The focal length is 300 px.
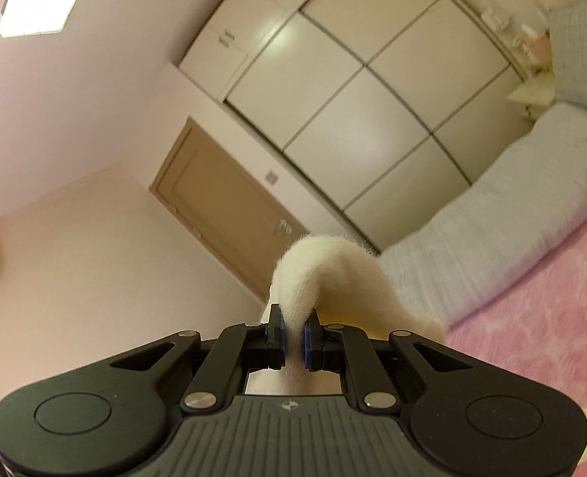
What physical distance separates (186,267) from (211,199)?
60.9 cm

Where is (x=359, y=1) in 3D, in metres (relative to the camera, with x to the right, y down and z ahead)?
(0.412, -1.488, 1.432)

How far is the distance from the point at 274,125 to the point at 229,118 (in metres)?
0.353

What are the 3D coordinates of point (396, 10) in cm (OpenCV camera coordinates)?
(62.9, -140.4, 139.6)

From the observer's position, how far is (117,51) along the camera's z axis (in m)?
1.411

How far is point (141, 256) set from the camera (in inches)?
86.34

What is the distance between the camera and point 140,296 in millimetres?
1999

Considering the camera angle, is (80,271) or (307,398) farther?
(80,271)

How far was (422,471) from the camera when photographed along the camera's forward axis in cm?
3.5

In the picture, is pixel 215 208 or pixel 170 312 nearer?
pixel 170 312

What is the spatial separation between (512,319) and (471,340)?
13.1cm

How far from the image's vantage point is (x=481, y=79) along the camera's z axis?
142.3cm

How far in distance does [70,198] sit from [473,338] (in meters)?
2.726

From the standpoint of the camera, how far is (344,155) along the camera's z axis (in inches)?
79.03

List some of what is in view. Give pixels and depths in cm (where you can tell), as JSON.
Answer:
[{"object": "striped grey pillow", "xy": [582, 57]}, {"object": "wooden door", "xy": [221, 211], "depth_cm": 252.5}]

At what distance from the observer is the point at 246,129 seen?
2109mm

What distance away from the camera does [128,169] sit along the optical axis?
258.9 cm

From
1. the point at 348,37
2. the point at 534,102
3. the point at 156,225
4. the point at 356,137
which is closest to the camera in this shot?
the point at 534,102
